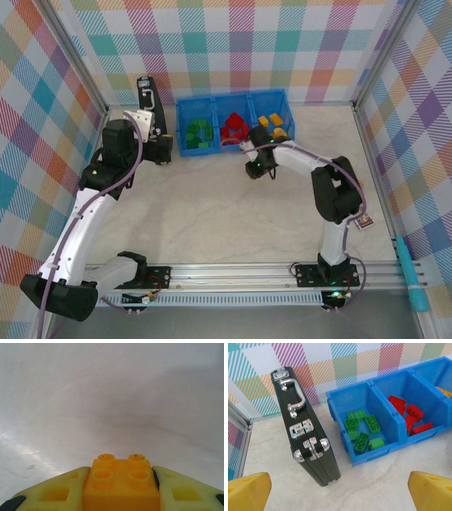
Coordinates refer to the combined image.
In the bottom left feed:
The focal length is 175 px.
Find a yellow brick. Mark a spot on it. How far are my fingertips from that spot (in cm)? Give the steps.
Where the fingertips would meet: at (119, 476), depth ≈ 9.3 cm
Yellow brick: at (120, 496), depth ≈ 6.5 cm
Ahead = object depth - fingertip depth = 6.5 - 9.3 = -2.8 cm
Right of the fingertips ≈ 0.0 cm
Down from the fingertips ≈ -0.3 cm
Total distance = sqrt(ahead^2 + right^2 + down^2) = sqrt((-2.8)^2 + 0.0^2 + (-0.3)^2) = 2.8 cm
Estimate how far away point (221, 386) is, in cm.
12.1
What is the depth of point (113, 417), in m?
0.125
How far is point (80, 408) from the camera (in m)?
0.124
